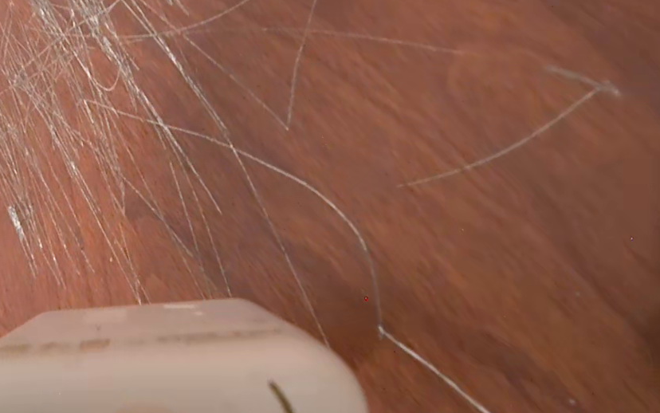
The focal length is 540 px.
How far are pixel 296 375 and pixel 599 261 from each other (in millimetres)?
81

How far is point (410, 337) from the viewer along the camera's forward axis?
13.4cm

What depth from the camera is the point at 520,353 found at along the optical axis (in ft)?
0.42

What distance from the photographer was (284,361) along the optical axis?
0.211 feet

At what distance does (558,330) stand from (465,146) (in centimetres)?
4.0

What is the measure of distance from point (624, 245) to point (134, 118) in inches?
5.20

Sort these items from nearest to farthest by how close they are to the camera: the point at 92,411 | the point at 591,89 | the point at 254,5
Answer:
1. the point at 92,411
2. the point at 591,89
3. the point at 254,5

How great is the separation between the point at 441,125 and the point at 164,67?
8.7 cm

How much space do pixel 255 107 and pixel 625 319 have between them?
3.70 inches

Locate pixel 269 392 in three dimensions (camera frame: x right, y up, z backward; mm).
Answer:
(-7, -20, -62)

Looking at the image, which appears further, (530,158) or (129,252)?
(129,252)

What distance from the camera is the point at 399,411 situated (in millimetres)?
134

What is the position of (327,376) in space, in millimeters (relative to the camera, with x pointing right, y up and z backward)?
(-1, -19, -66)

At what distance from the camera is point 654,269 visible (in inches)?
4.77

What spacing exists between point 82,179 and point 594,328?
0.493ft

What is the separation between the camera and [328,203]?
0.14m

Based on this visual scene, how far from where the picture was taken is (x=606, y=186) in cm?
12.5

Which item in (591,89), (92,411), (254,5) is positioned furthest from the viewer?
(254,5)

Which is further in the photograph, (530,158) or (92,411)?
(530,158)

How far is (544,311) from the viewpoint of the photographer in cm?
12.6

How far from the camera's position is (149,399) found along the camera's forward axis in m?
0.06

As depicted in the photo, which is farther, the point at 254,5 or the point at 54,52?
the point at 54,52

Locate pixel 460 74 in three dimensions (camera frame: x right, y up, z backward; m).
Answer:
(0.027, 0.028, -0.136)
